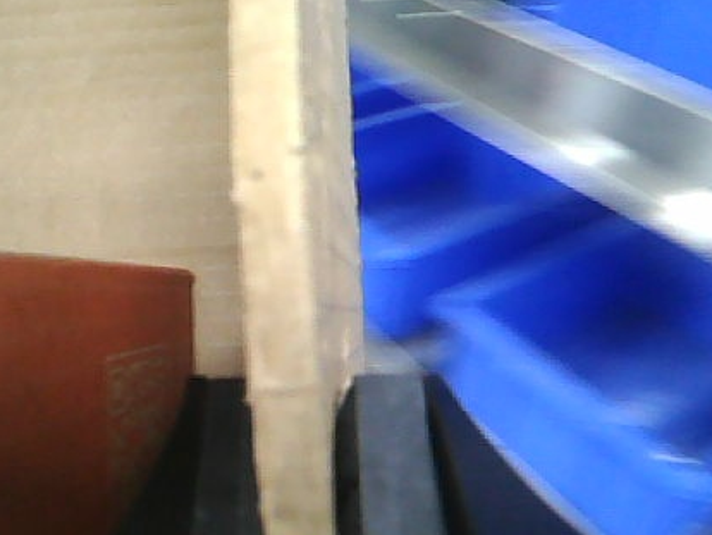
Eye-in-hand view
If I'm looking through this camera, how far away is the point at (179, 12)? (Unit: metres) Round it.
roughly 0.29m
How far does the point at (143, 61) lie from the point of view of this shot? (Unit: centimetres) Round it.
roughly 28cm
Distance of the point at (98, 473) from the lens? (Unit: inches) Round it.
roughly 5in
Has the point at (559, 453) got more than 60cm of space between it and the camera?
yes
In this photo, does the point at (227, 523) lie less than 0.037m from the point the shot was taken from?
no
